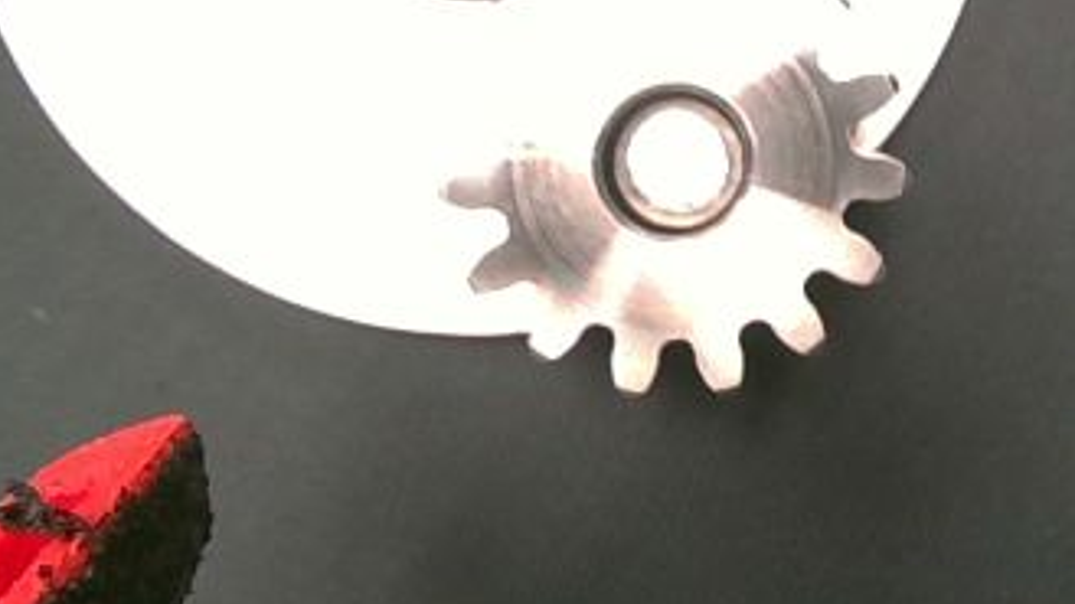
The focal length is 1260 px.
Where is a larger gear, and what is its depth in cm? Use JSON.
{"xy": [674, 213], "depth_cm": 13.9}
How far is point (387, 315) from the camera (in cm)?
16.7
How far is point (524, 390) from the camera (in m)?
0.172
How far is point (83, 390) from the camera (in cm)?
17.2
